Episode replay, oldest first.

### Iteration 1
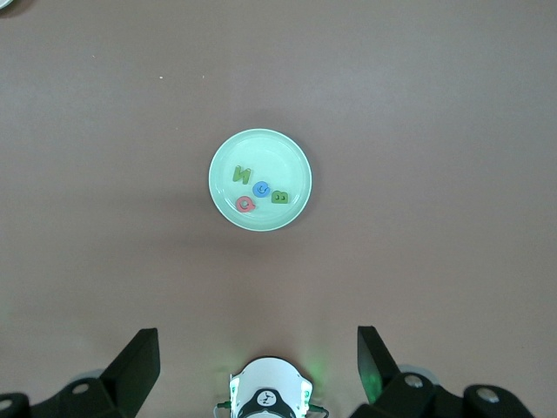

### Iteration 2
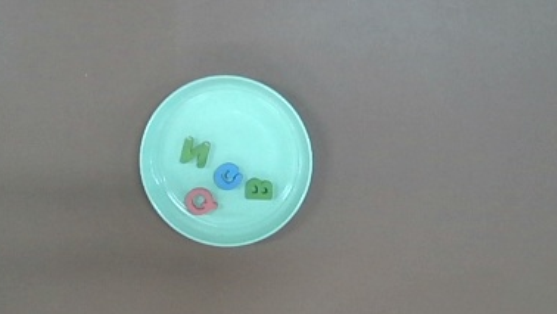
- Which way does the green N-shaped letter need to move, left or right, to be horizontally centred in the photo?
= right
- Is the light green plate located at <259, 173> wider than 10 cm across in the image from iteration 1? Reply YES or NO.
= YES
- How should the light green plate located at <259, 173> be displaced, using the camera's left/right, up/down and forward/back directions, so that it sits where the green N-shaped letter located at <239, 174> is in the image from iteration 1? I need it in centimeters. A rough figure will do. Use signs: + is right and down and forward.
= (-4, +0, +0)
